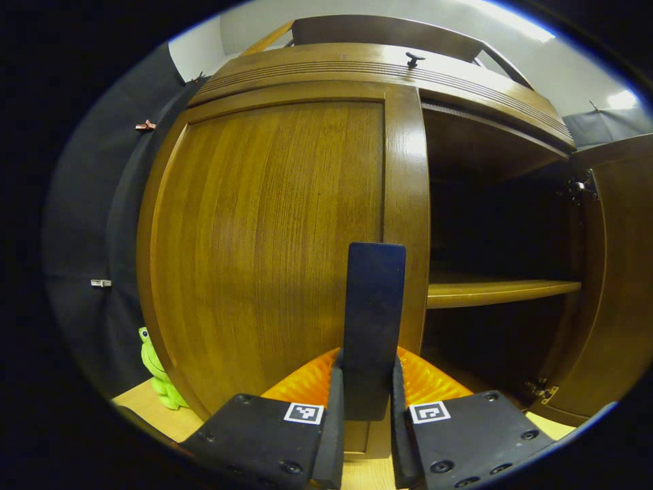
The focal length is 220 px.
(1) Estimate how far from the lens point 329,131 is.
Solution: The depth is 6.0 in.
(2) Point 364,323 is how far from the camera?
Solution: It's roughly 4.1 in from the lens.
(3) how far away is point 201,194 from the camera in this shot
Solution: 6.4 in, roughly.
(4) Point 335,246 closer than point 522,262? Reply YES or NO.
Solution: YES
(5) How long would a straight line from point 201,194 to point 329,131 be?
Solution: Somewhere around 4.8 in.
